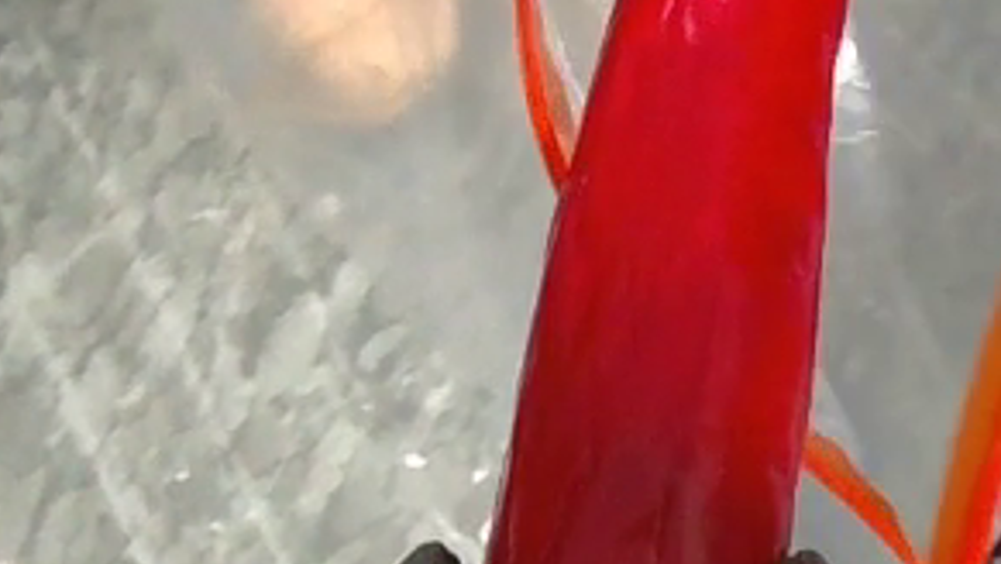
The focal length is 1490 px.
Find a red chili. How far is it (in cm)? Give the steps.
Location: (665, 380)
Endpoints: (540, 293), (813, 326)
Size in pixels = √((813 - 540)² + (326 - 293)²) = 275 px
True size ≈ 2.7 cm
Depth = focal length · true size / size in pixels = 1490 · 2.7 / 275 = 14.6 cm
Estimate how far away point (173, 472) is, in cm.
35.8
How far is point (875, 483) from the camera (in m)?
0.45
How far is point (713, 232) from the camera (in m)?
0.14
